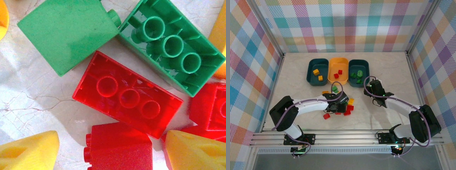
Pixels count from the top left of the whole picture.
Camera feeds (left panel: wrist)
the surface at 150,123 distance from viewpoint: 9.2 centimeters.
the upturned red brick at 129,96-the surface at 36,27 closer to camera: The surface at 36,27.
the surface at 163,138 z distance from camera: 11.8 centimeters.
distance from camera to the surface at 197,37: 8.2 centimeters.
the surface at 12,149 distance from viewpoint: 7.0 centimeters.
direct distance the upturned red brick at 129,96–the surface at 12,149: 7.0 centimeters.
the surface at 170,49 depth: 9.2 centimeters.
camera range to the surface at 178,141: 7.7 centimeters.
